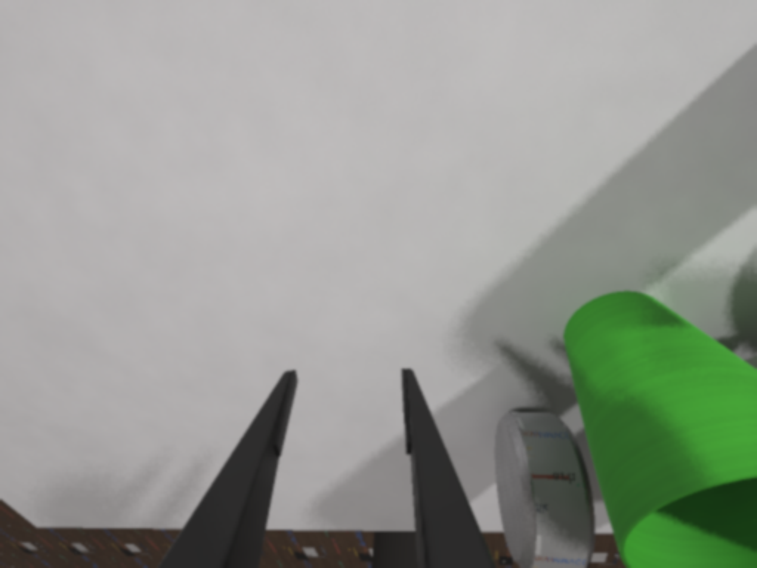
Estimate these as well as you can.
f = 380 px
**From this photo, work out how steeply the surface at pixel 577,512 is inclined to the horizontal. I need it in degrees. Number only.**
44

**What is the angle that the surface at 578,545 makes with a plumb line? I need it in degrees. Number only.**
68

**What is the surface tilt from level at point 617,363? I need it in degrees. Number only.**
82

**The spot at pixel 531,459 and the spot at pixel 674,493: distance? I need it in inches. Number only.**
3.7

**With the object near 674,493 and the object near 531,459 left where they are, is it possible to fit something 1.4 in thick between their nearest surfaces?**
No

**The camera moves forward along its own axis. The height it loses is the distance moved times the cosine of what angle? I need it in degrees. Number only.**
33

